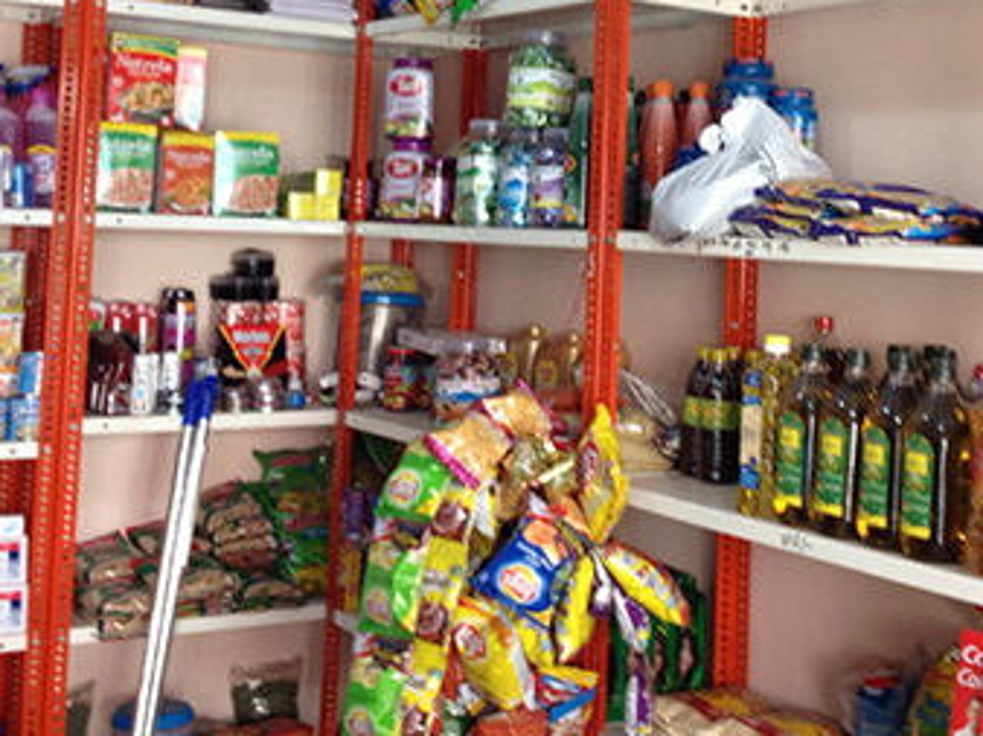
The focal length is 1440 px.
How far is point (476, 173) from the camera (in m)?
3.17
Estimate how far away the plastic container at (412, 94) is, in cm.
350.8
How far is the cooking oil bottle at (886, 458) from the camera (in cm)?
223.2
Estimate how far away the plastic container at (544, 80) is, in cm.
314.3
